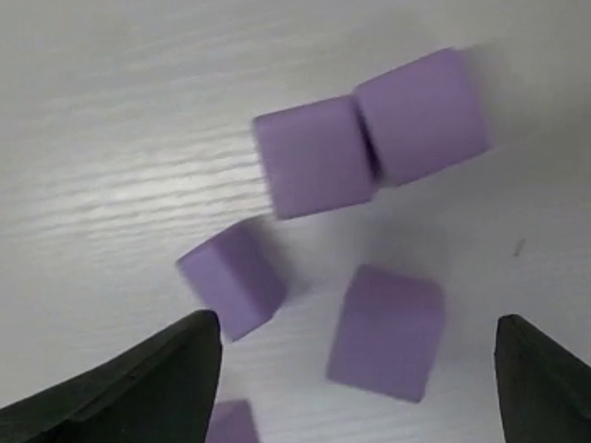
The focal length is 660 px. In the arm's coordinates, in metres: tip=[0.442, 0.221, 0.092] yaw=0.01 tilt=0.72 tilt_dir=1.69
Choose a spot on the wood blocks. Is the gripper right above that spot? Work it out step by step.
Wood blocks: pixel (314, 157)
Going straight down, the gripper lands at: (381, 279)
Gap right in the image ≈ -0.017 m
Gap up in the image ≈ 0.038 m
Image right, in the arm's axes = (cos(yaw), sin(yaw)) = (cos(0.01), sin(0.01)) = (1.000, 0.010)
Image up, in the arm's axes = (-sin(yaw), cos(yaw)) = (-0.010, 1.000)
Move = gap right · image right + gap up · image up = -0.017 · (1.000, 0.010) + 0.038 · (-0.010, 1.000) = (-0.017, 0.038) m
Goal = tip + move = (0.442, 0.221) + (-0.017, 0.038) = (0.425, 0.259) m
Distance to move = √((-0.017)² + 0.038²) = 0.042 m
Lined up (within 0.02 m)? 0.042 ≥ 0.02, so no
